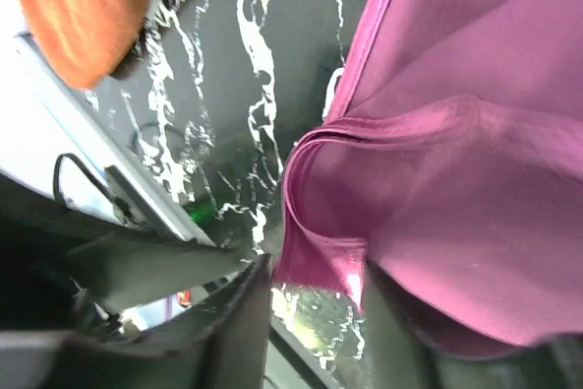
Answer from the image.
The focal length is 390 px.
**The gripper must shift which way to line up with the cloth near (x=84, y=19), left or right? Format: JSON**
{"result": "left"}

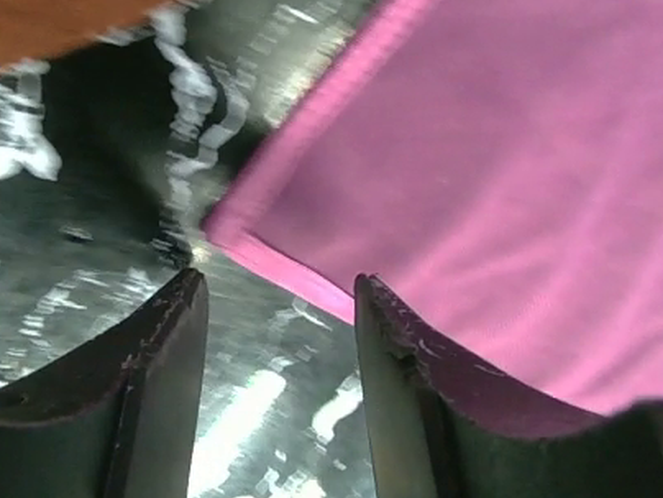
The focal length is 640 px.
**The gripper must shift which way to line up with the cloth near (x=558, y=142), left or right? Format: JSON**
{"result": "right"}

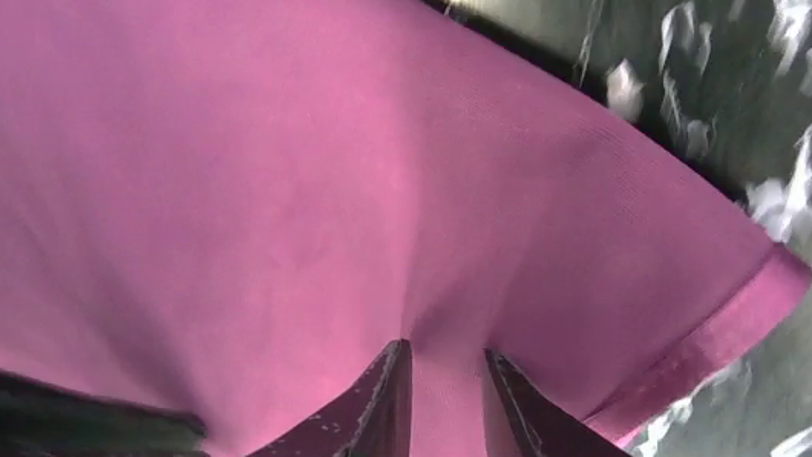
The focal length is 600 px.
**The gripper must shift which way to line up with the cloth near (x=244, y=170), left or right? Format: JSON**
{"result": "left"}

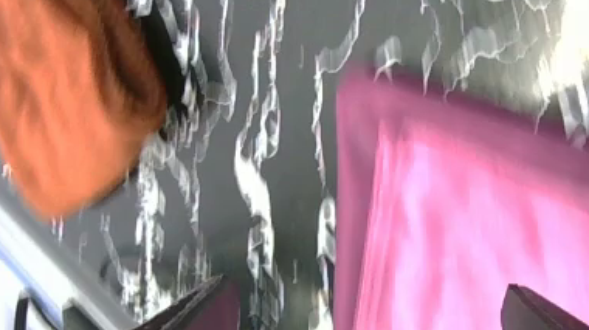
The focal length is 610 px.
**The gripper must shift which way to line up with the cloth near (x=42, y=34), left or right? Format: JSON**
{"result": "left"}

